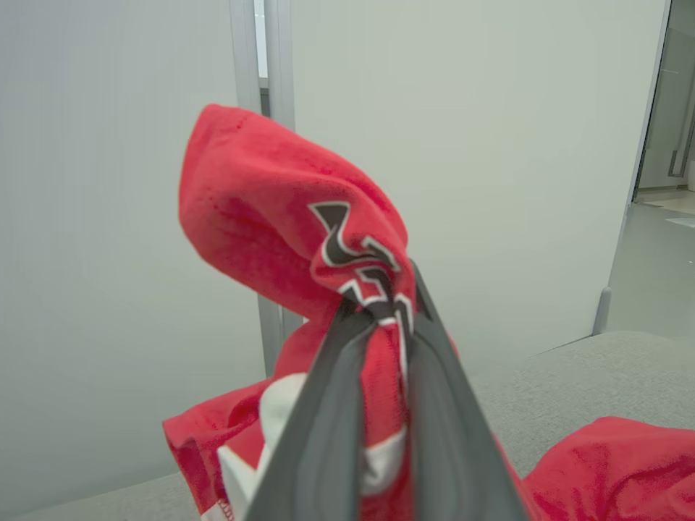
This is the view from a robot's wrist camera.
Q1. From this vantage point, how far off is the spot at pixel <343, 87>?
(1) 46.2 inches (2) 22.1 inches
A1. 2

Q2. which is deeper the spot at pixel <15, 439> or the spot at pixel <552, 395>
(1) the spot at pixel <552, 395> (2) the spot at pixel <15, 439>
A2. 2

Q3. Which one is more in the foreground, the spot at pixel <538, 343> or the spot at pixel <167, 273>?
(1) the spot at pixel <167, 273> (2) the spot at pixel <538, 343>
A3. 1

Q4. Tell me whether the spot at pixel <436, 168> is closer to the camera than the spot at pixel <559, 384>.
(1) Yes (2) No
A4. 2

Q5. Say how far the spot at pixel <538, 343> is from the spot at pixel <343, 87>.
(1) 64.2 inches (2) 34.1 inches (3) 120.9 inches (4) 18.1 inches
A5. 2

